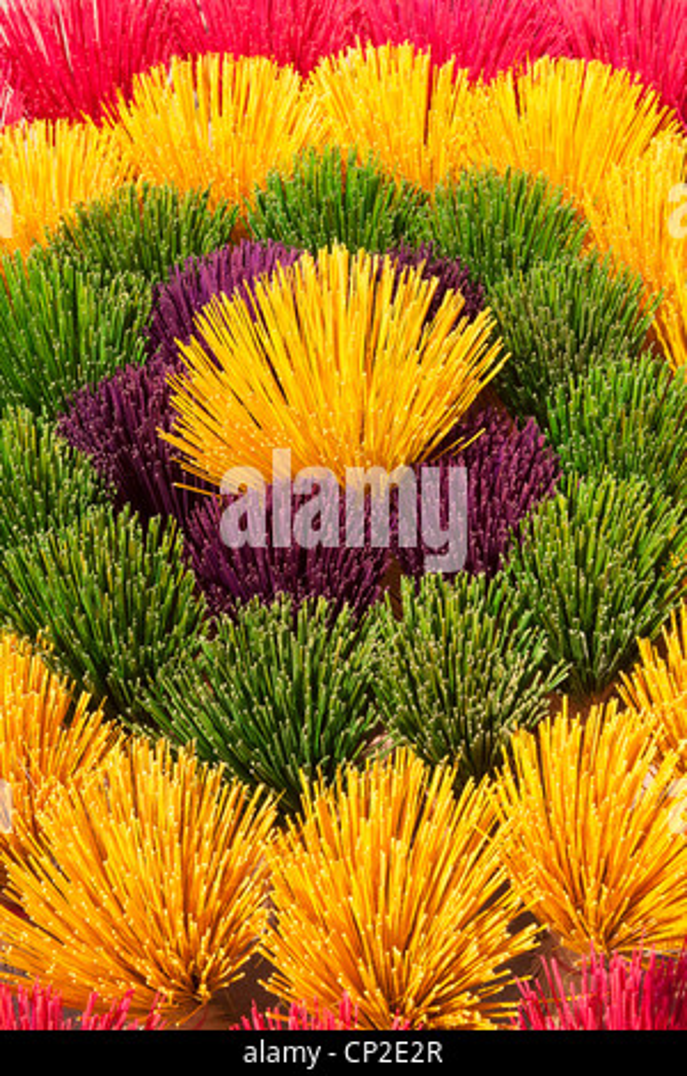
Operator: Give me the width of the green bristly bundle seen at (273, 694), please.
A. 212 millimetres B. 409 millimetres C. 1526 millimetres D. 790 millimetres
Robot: A. 212 millimetres
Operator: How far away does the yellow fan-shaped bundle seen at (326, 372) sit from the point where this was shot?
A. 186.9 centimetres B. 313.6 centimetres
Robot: A. 186.9 centimetres
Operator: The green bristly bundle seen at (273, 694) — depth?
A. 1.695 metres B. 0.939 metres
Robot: A. 1.695 metres
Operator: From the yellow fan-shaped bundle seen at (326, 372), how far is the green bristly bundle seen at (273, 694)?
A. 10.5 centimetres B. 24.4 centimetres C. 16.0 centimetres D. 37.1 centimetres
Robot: D. 37.1 centimetres
